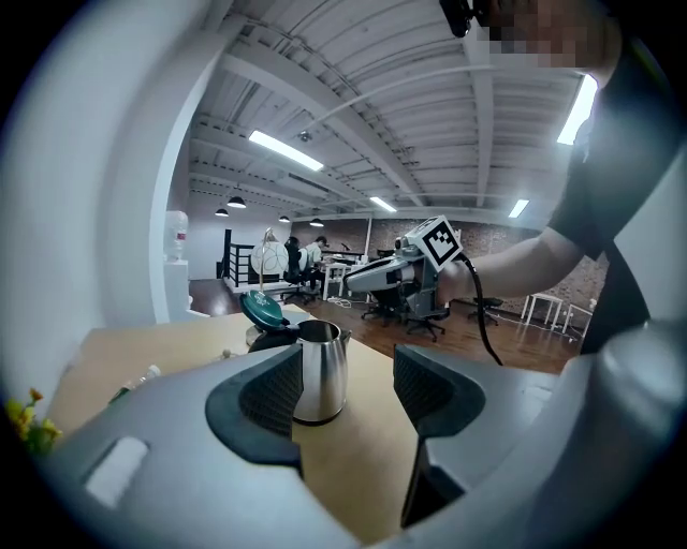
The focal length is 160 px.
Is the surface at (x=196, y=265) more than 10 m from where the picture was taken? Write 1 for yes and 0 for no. 0
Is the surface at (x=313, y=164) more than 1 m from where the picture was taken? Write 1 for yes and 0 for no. 1
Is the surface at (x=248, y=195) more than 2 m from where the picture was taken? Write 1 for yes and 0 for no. 1
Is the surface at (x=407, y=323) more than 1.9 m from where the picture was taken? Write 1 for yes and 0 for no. 1
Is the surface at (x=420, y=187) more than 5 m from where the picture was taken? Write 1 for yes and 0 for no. 0
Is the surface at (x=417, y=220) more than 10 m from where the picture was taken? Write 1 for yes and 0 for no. 0
